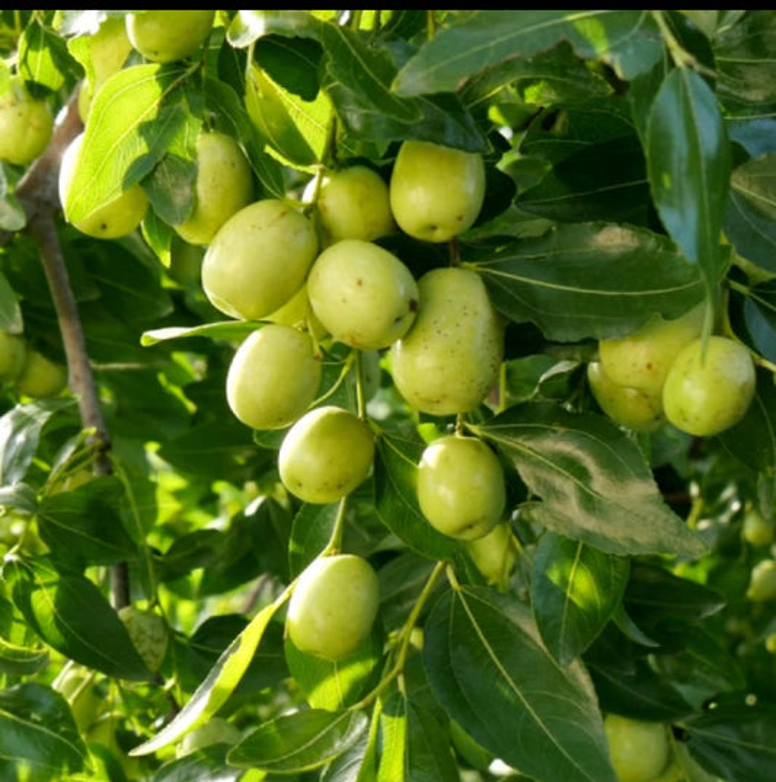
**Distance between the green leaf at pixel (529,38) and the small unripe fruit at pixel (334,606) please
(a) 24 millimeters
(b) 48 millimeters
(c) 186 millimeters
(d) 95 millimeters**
(c)

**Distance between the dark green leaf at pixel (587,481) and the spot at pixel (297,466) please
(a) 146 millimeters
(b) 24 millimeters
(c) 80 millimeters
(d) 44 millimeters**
(c)

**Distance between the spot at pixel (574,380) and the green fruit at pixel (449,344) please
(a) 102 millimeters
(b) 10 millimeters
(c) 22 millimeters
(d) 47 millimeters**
(a)

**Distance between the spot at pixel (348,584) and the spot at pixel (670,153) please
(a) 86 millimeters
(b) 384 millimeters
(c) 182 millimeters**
(c)

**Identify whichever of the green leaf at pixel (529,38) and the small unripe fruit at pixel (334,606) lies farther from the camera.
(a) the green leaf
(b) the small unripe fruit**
(b)

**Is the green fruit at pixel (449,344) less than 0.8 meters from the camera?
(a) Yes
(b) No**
(a)

